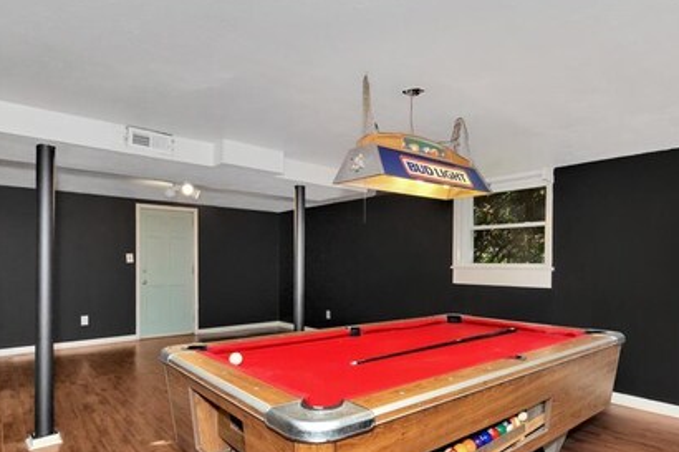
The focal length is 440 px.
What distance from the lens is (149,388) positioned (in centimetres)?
411

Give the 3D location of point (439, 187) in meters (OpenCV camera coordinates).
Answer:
(0.64, -0.23, 2.80)

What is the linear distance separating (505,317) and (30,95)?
14.3 ft

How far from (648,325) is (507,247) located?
1.49 metres

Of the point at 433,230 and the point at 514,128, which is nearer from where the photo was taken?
the point at 514,128

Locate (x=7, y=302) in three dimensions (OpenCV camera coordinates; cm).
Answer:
(-406, 95, 549)

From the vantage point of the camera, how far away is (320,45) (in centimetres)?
205

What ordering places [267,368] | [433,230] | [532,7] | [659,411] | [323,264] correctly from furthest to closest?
1. [323,264]
2. [433,230]
3. [659,411]
4. [267,368]
5. [532,7]

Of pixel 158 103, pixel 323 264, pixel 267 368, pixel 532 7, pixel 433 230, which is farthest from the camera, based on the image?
pixel 323 264

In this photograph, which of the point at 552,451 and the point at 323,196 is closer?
the point at 552,451

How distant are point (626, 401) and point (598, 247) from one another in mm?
1352

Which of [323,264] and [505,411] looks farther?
[323,264]

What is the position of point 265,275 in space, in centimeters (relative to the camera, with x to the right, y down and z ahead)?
(-131, 91, 789)

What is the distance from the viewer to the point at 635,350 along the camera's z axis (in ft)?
11.9

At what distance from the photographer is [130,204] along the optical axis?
6529 mm

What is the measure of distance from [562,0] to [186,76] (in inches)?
71.6

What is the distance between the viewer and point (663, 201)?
355cm

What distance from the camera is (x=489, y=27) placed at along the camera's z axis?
1.86 meters

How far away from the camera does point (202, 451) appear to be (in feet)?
6.49

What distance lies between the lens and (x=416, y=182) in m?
2.59

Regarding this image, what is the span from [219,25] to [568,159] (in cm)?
334

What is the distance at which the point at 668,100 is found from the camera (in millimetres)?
2590

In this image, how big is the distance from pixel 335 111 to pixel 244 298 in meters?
5.31
